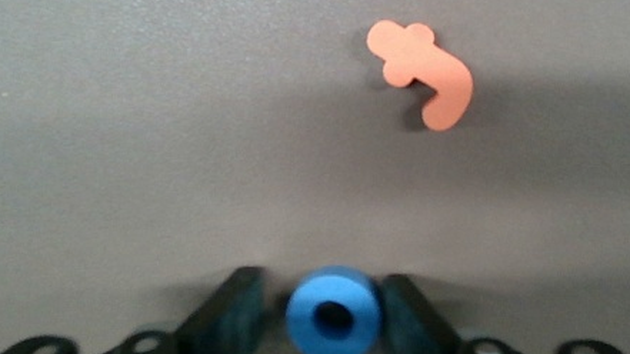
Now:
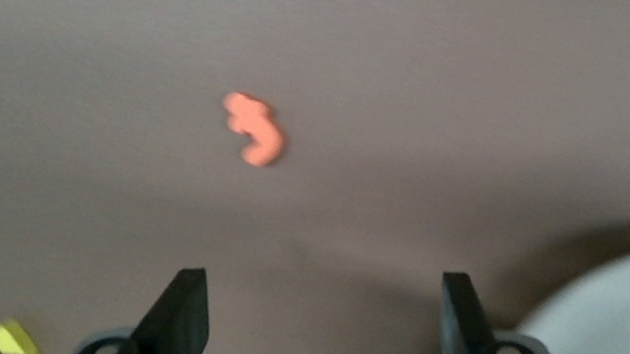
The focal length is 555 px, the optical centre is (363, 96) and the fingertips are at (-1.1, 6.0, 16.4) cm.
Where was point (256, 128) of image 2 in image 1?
[427, 69]
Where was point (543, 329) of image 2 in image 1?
out of view
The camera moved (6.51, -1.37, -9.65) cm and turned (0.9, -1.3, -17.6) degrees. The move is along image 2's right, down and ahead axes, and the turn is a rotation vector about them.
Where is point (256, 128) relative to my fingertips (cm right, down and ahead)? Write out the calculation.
Same point in image 1: (427, 69)
Lens distortion: small
Corrected for the turn = (427, 69) rotated by (-0.9, 1.3, 17.6) degrees = (443, 100)
Shift in x = 443 - 256 = 187 px
Pixels from centre = 443 - 363 = 80 px
Depth = (focal length * move right - pixels from centre * move ahead) / shift = (555 * 6.51 - 80 * (-9.65)) / 187 = (3613.05 - (-772)) / 187 = 4385.05 / 187 = 23.4 cm
Right of the camera = (x - centre x) * depth / focal length = (256 - 363) * 23.4 / 555 = -4.5 cm
Down from the camera = (y - centre y) * depth / focal length = (128 - 96) * 23.4 / 555 = 1.3 cm
Offset = (right, down, depth) - fingertips = (-4.5, 1.3, 23.4) - (-1.1, 6.0, 16.4) = (-3.4, -4.7, 7.0) cm
Between the fingers? no
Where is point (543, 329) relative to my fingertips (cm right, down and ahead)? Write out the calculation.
Same point in image 1: out of view, so can't triangulate
Estimated depth ~ 21.3 cm
Right of the camera = (x - centre x) * depth / focal length = (543 - 363) * 21.3 / 555 = 6.9 cm
Down from the camera = (y - centre y) * depth / focal length = (329 - 96) * 21.3 / 555 = 8.9 cm
Offset = (right, down, depth) - fingertips = (6.9, 8.9, 21.3) - (-1.1, 6.0, 16.4) = (8.0, 2.9, 4.9) cm
Between the fingers? no
